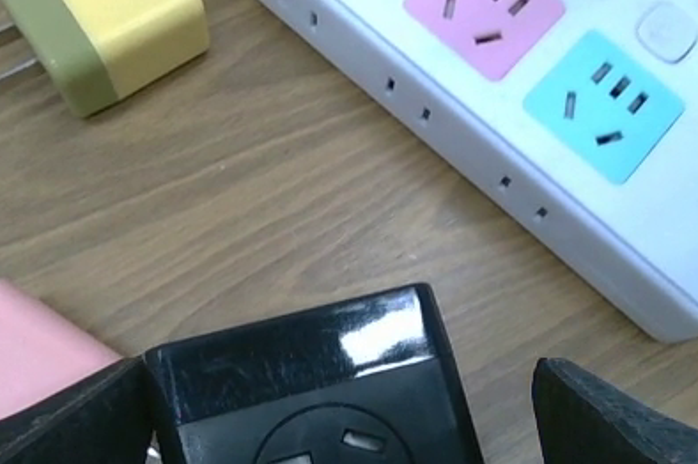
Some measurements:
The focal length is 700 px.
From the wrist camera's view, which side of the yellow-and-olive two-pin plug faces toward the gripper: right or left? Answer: right
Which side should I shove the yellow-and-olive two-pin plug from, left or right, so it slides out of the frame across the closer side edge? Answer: right
